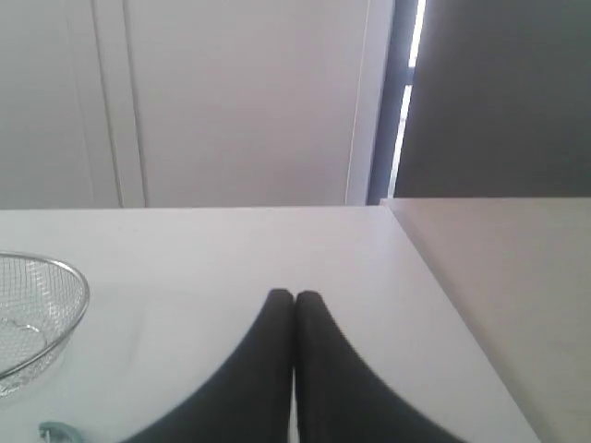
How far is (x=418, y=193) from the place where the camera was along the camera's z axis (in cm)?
100.2

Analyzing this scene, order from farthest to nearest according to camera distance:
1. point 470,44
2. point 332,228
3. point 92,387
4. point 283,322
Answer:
point 470,44 → point 332,228 → point 92,387 → point 283,322

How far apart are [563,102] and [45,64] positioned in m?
0.97

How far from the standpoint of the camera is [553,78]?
2.860 feet

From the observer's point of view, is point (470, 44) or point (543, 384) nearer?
point (543, 384)

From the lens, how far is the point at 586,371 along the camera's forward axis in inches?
18.95

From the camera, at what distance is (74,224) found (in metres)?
0.74

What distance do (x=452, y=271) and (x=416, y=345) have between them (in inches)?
7.12

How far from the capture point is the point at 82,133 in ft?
2.91

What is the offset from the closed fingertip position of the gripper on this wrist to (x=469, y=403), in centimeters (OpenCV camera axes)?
(16.4, 15.7, 31.3)

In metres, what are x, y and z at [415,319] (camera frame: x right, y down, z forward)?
(0.142, 0.139, 0.538)

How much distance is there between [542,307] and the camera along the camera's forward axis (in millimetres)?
577

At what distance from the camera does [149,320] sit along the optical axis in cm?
53.3

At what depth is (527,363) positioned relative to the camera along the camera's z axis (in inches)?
19.40

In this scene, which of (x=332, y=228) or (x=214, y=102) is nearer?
(x=332, y=228)

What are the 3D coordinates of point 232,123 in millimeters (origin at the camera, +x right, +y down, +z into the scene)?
(-123, -157, 908)

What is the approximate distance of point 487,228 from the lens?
759mm

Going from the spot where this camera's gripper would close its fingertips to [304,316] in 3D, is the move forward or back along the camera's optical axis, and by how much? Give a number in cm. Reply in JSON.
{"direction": "back", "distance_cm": 2.0}

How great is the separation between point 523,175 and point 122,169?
832 mm

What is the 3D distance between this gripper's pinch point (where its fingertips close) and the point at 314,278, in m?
0.49

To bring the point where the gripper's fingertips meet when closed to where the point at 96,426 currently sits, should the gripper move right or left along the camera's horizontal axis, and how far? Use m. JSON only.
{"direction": "left", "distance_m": 0.177}

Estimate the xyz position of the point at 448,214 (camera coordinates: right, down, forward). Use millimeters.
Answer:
(270, 23, 801)

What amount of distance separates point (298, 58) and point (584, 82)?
54.5 cm

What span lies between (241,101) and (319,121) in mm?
160

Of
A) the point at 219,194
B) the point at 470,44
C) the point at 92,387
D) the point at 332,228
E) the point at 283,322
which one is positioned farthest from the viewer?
the point at 219,194

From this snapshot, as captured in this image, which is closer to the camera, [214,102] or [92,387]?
[92,387]

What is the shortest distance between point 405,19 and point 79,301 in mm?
701
